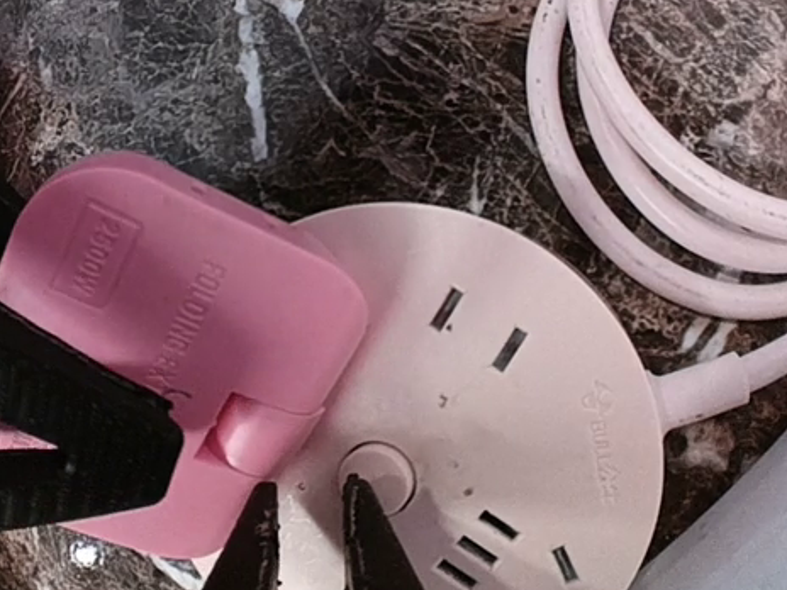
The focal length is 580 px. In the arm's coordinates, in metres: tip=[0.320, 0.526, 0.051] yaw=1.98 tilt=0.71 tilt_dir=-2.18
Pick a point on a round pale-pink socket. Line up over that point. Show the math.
Round pale-pink socket: at (496, 395)
Going straight down, the gripper lands at: (318, 499)
Gap right in the image ≈ 0.031 m
Gap up in the image ≈ 0.020 m
Image right, in the arm's axes = (cos(yaw), sin(yaw)) = (cos(1.98), sin(1.98)) = (-0.398, 0.917)
Image up, in the arm's axes = (-sin(yaw), cos(yaw)) = (-0.917, -0.398)
Move = gap right × image right + gap up × image up = 0.031 × (-0.398, 0.917) + 0.020 × (-0.917, -0.398) = (-0.031, 0.020) m
Target = tip + move = (0.320, 0.526) + (-0.031, 0.020) = (0.289, 0.546) m
Distance to move = √((-0.031)² + 0.020²) = 0.037 m
Lined up to begin with (within 0.02 m)? 0.037 ≥ 0.02, so no
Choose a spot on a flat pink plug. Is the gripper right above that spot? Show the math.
Flat pink plug: at (182, 345)
Going straight down, the gripper lands at: (318, 499)
Gap right in the image ≈ -0.011 m
Gap up in the image ≈ 0.030 m
Image right, in the arm's axes = (cos(yaw), sin(yaw)) = (cos(1.98), sin(1.98)) = (-0.398, 0.917)
Image up, in the arm's axes = (-sin(yaw), cos(yaw)) = (-0.917, -0.398)
Move = gap right × image right + gap up × image up = -0.011 × (-0.398, 0.917) + 0.030 × (-0.917, -0.398) = (-0.023, -0.022) m
Target = tip + move = (0.320, 0.526) + (-0.023, -0.022) = (0.297, 0.504) m
Distance to move = √((-0.023)² + (-0.022)²) = 0.032 m
Lined up (within 0.02 m)? 0.032 ≥ 0.02, so no
